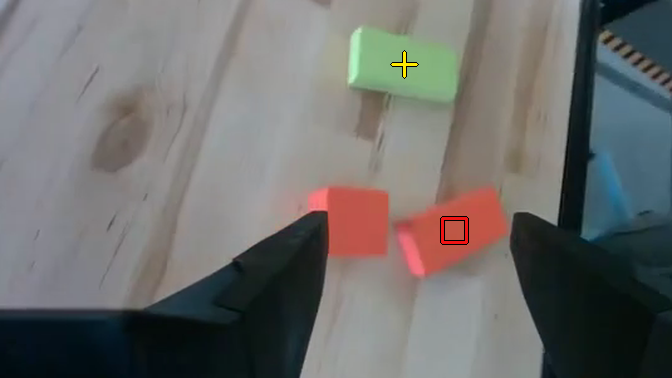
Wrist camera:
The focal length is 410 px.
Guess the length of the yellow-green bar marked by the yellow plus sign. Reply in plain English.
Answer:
Roughly 6.5 centimeters.
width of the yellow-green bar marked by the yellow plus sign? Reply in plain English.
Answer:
Probably around 3.2 centimeters.
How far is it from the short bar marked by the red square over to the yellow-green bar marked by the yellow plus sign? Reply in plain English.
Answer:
Approximately 9.2 centimeters.
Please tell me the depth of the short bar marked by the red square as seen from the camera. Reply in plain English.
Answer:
Approximately 21.3 centimeters.
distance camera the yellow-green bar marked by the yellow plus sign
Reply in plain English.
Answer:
Around 22.1 centimeters.
